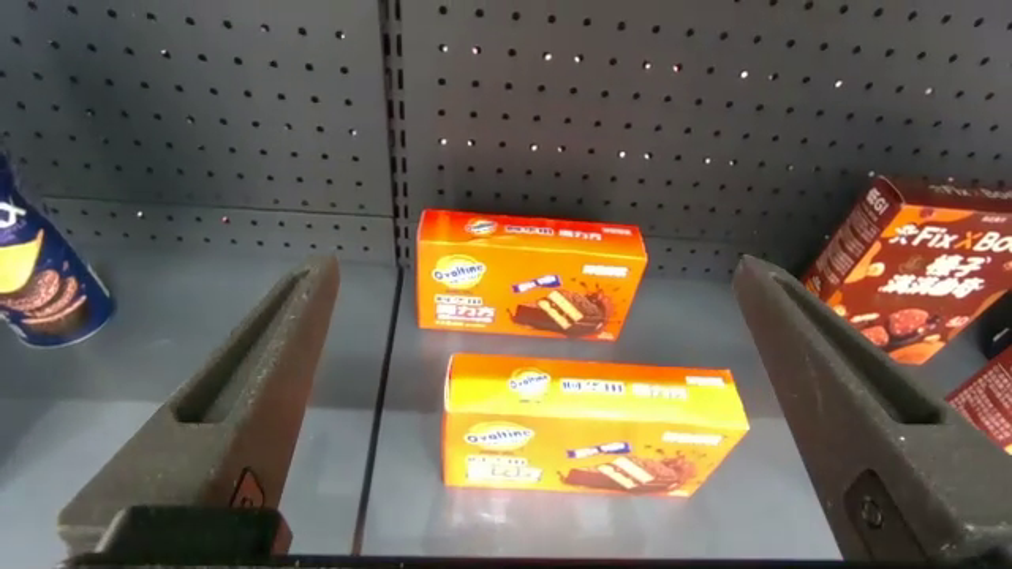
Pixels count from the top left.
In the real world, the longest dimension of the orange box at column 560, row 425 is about 6.8 inches.
